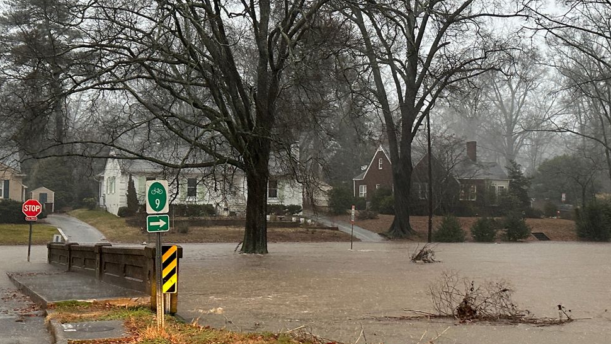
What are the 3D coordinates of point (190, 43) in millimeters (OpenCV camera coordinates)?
(-4152, -4656, 26711)

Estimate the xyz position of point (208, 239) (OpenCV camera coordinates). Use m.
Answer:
(-5.85, 4.04, 44.42)

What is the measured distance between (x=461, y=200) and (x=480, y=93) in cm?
2281

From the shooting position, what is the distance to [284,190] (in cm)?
6066

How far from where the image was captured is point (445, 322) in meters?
12.0

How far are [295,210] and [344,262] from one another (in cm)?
3074

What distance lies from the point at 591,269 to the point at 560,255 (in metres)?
9.07

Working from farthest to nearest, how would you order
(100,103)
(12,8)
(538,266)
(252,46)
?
1. (12,8)
2. (252,46)
3. (100,103)
4. (538,266)

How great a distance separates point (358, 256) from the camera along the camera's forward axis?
32.2m

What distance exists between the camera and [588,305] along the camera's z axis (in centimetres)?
1464

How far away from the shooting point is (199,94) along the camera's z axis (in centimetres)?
3546

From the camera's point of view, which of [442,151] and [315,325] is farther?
[442,151]

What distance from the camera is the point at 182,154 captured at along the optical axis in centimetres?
5839

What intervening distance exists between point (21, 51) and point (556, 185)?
59133 mm

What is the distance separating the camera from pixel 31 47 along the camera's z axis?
22693 mm

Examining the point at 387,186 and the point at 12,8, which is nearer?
the point at 12,8

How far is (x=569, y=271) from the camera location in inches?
952

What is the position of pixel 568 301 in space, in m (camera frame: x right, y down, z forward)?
(5.55, 2.73, 15.41)

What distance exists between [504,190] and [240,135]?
41.9m

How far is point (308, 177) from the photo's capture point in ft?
91.2

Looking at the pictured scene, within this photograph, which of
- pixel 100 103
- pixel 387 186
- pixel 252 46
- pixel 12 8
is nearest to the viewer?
pixel 100 103

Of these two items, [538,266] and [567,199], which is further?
[567,199]

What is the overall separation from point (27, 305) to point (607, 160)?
55.2m
